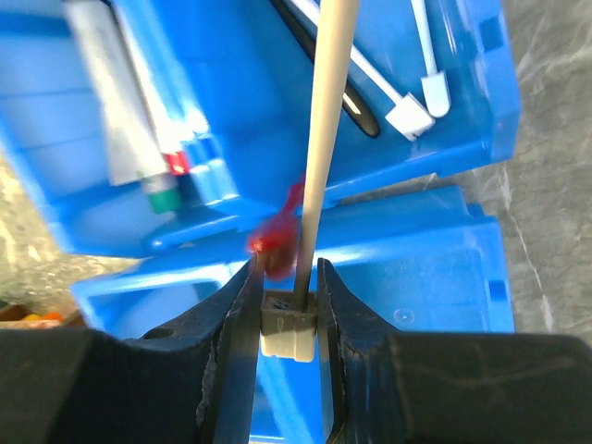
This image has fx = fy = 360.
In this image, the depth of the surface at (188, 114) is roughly 0.196 m.
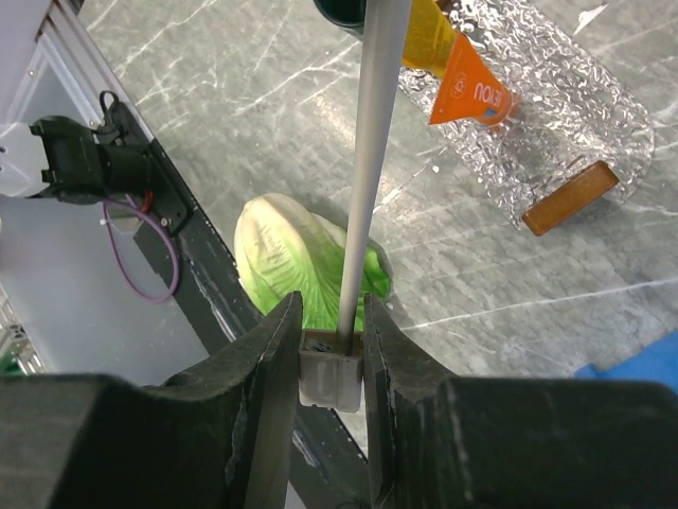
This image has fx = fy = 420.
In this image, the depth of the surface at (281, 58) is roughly 0.447 m.
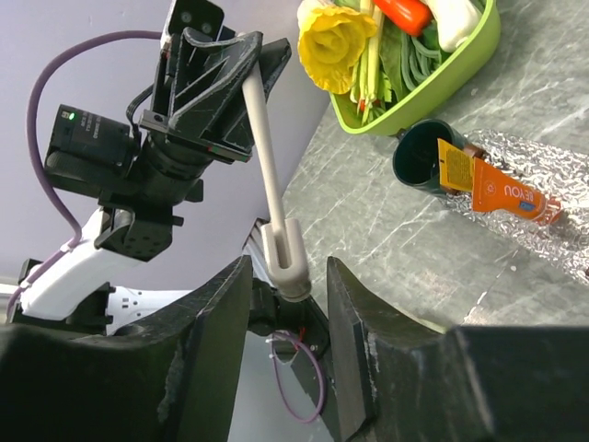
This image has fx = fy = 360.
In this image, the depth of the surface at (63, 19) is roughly 0.580 m.
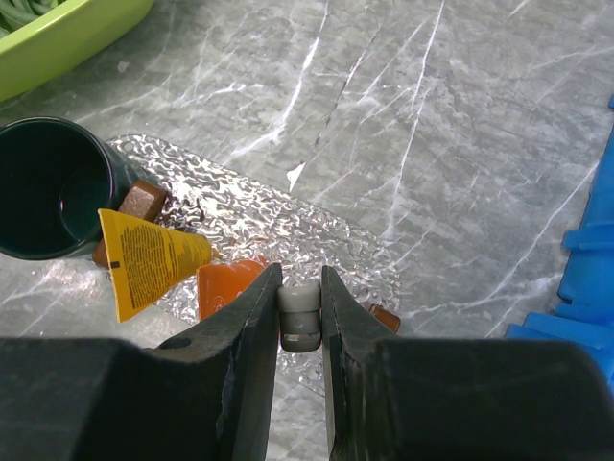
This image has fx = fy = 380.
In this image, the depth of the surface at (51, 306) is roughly 0.307 m.
